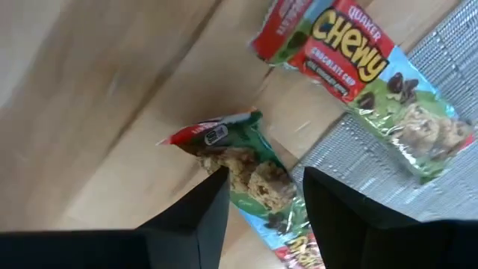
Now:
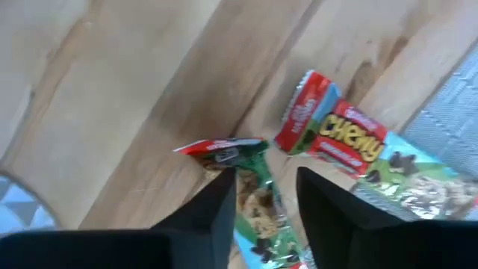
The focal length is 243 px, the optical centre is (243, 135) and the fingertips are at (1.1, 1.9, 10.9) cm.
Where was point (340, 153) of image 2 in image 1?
[332, 66]
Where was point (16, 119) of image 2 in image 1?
out of view
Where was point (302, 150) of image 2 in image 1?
[285, 58]
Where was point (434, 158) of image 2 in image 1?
[434, 88]
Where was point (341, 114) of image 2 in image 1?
[343, 12]
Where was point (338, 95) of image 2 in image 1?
out of view
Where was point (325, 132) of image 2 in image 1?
[319, 34]
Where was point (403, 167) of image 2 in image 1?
[402, 94]
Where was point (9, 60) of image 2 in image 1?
out of view
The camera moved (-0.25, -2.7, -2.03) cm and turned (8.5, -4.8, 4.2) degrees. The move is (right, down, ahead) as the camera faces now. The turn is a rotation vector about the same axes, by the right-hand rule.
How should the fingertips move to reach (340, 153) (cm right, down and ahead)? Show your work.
Same point in image 1: (332, 66)
Lens distortion: small
Corrected for the turn = (332, 66) rotated by (-8.5, 4.8, -4.2) degrees = (348, 95)
Parallax in y = 95 - 153 = -58 px
Pixels from centre = 95 - 135 = -40 px
Depth = (focal length * move down - pixels from centre * move ahead) / parallax = (243 * (-2.7) - (-40) * (-2.03)) / (-58) = (-656.1 - 81.2) / (-58) = -737.3 / (-58) = 12.7 cm
Right of the camera = (x - centre x) * depth / focal length = (340 - 243) * 12.7 / 243 = 5.1 cm
Down from the camera = (y - centre y) * depth / focal length = (153 - 135) * 12.7 / 243 = 0.9 cm
Offset = (right, down, depth) - fingertips = (5.1, 0.9, 12.7) - (1.1, 1.9, 10.9) = (4.0, -1.0, 1.8) cm
Would closing now pinch that exact spot? no
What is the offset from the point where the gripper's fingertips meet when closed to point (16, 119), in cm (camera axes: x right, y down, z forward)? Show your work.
Same point in image 1: out of view, so can't triangulate
Estimated depth: about 12.7 cm
Right of the camera: about -12.1 cm
Down from the camera: about -0.8 cm
Offset = (right, down, depth) - fingertips = (-12.1, -0.8, 12.7) - (1.1, 1.9, 10.9) = (-13.2, -2.7, 1.8) cm
Would closing now pinch that exact spot? no
